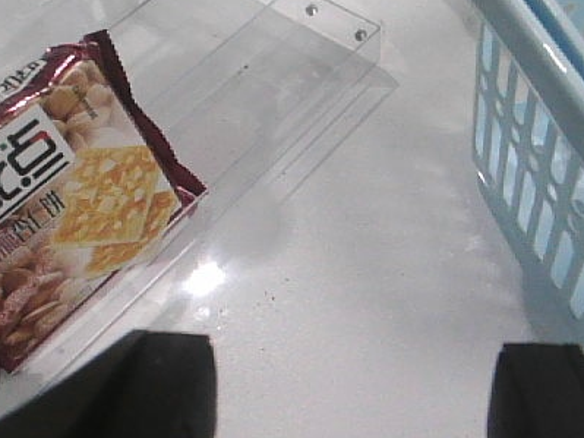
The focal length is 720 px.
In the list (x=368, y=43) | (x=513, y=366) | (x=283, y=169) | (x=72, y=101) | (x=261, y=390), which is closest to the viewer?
(x=513, y=366)

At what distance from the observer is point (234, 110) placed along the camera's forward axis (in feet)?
1.655

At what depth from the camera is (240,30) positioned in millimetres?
550

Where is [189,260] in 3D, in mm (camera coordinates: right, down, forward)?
(-61, 25, 438)

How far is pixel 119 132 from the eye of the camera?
0.381 m

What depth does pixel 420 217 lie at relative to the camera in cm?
44.2

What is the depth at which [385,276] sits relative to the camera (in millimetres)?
420

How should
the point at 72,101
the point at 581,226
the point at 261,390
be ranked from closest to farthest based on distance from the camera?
the point at 581,226
the point at 72,101
the point at 261,390

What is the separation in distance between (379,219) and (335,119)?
0.288 feet

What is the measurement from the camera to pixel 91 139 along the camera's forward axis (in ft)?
1.216

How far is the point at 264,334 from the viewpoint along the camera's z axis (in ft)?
1.333

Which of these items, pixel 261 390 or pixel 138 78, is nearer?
pixel 261 390

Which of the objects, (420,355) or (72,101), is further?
(420,355)

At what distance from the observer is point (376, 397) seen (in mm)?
380

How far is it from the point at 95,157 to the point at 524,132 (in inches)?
8.44

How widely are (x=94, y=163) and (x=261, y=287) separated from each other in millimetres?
117

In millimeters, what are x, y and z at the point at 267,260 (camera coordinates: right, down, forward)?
(-15, 25, 434)

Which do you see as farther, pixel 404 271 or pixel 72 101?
pixel 404 271

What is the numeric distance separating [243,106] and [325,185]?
3.58 inches

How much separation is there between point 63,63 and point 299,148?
171mm

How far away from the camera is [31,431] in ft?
0.280

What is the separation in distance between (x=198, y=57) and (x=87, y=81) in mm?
186

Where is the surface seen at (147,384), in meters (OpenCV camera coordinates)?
(-0.020, 0.023, 0.101)
